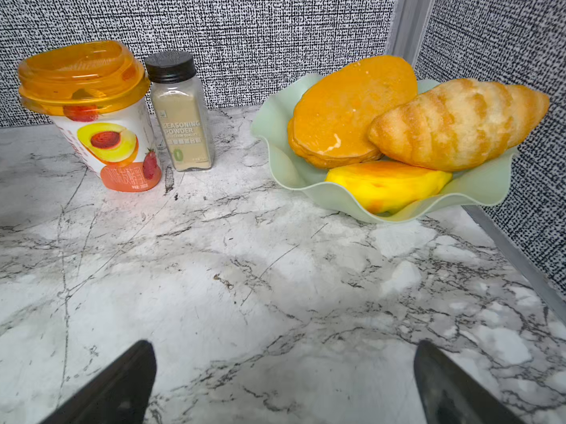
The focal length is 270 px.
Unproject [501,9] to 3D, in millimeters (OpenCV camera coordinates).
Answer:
(240, -207, 286)

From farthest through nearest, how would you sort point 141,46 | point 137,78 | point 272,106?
point 141,46
point 272,106
point 137,78

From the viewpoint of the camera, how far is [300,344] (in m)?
0.179

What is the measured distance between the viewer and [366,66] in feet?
0.918

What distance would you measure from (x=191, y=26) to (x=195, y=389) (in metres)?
0.410

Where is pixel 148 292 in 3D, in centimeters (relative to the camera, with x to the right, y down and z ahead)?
(-10.4, 5.8, 20.8)

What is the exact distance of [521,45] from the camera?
27.1 centimetres

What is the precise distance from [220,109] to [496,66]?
0.358 m

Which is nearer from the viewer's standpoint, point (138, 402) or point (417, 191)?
point (138, 402)

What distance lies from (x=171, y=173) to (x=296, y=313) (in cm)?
21.2

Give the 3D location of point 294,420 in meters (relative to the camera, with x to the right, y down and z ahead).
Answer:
(0.007, 0.109, 0.152)

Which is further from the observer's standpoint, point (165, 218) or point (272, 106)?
point (272, 106)

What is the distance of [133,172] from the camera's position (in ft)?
0.875

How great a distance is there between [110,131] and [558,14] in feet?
1.351

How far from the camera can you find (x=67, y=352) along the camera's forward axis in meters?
0.179

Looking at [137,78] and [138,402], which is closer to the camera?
[138,402]

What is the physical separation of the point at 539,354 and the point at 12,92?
61.3 cm

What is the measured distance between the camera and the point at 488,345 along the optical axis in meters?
0.176

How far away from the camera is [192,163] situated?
30.2 cm

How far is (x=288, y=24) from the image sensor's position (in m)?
0.400

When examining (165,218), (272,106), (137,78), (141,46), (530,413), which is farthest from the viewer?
(141,46)

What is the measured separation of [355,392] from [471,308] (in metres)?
0.105

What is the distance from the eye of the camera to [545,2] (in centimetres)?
24.6
